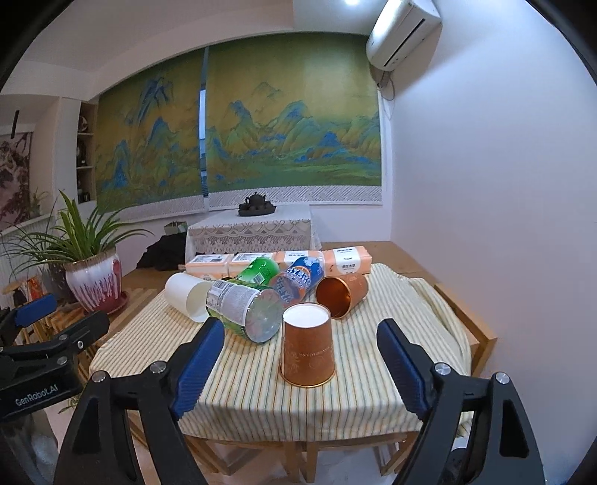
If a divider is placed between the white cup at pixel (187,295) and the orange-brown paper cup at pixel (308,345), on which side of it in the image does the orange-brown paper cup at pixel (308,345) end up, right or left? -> right
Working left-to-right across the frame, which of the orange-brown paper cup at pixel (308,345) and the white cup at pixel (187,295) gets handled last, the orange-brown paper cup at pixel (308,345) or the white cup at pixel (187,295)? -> the orange-brown paper cup
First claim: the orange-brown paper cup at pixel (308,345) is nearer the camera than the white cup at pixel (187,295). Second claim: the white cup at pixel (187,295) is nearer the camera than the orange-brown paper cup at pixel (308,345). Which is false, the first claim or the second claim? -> the second claim
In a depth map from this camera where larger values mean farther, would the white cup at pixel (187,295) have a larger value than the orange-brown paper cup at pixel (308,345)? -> yes
